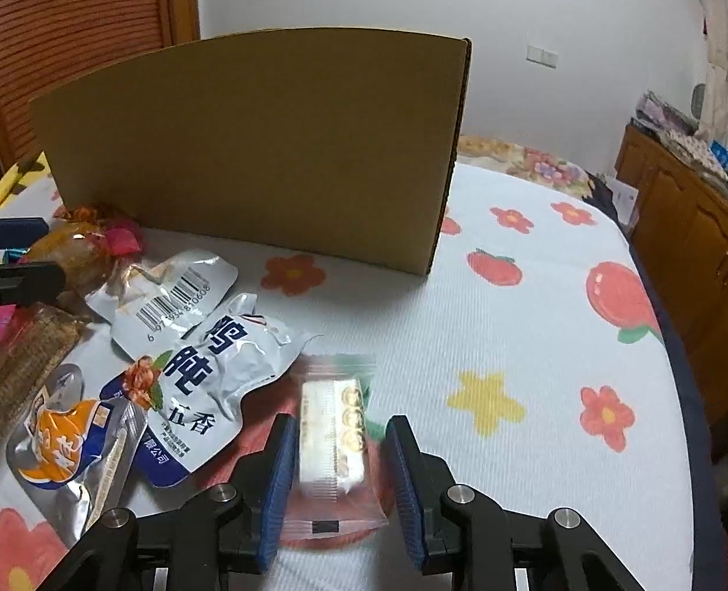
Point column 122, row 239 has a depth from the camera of 16.5 centimeters.
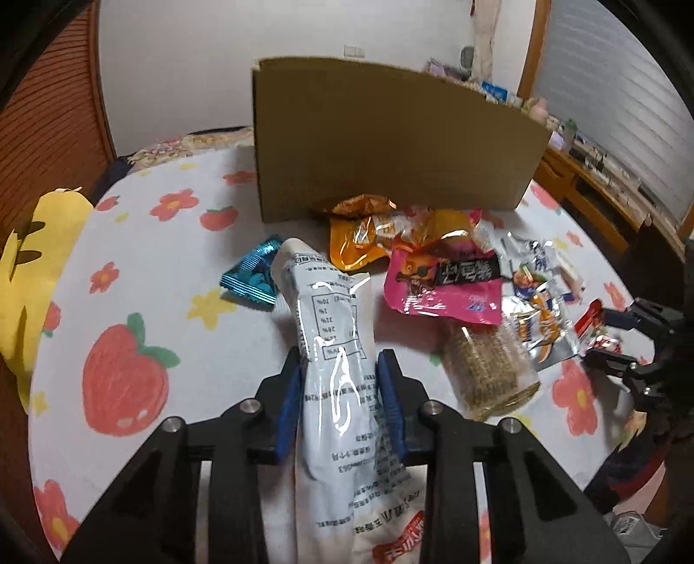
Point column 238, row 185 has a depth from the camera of 23.8 centimeters.
